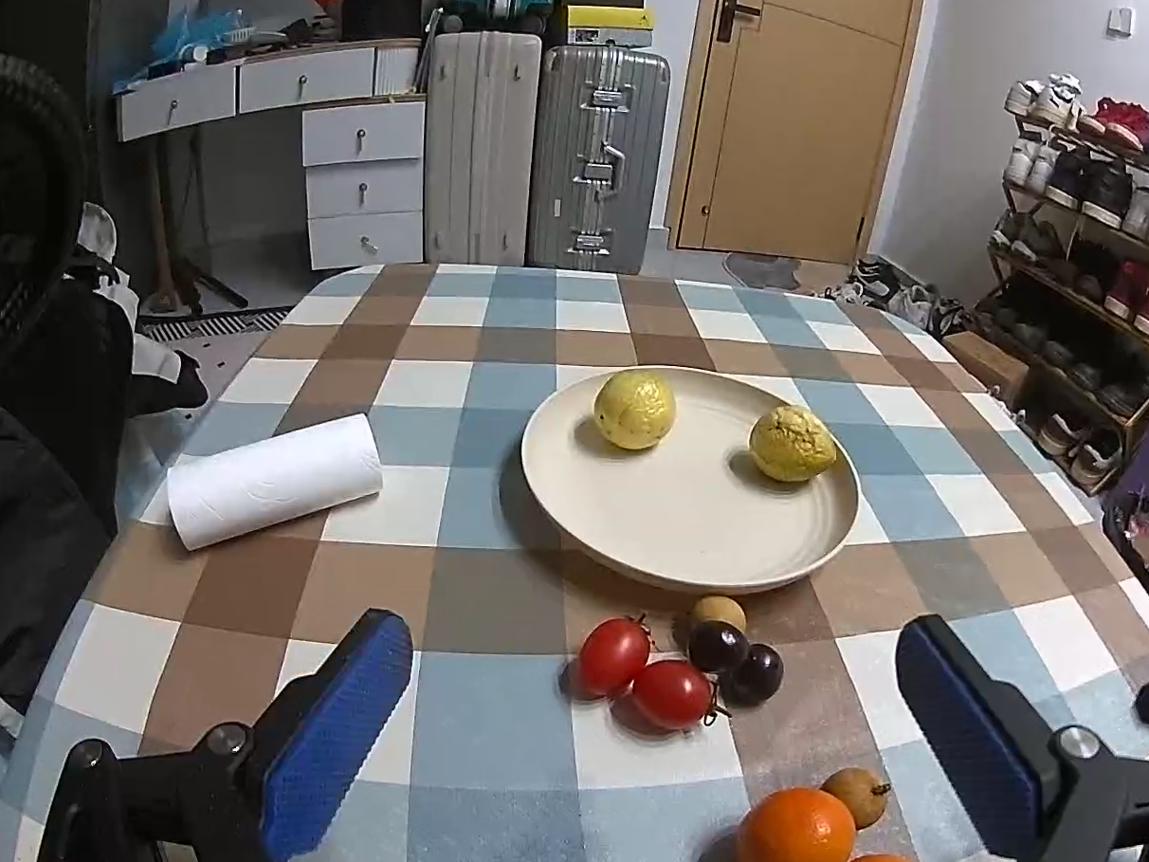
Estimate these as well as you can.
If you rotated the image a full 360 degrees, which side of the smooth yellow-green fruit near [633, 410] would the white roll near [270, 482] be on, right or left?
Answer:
Left.
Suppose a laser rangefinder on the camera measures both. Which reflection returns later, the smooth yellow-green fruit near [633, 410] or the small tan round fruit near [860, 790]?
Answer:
The smooth yellow-green fruit.
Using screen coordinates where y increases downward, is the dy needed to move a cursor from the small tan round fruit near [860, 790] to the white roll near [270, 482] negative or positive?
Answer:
Negative.
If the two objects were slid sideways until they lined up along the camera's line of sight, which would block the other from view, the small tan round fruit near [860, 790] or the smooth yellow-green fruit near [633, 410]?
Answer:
The small tan round fruit.
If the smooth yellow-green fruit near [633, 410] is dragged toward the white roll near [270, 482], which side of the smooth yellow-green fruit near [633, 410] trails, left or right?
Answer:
Right.
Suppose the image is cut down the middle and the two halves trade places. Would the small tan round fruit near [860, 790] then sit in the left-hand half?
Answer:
Yes.
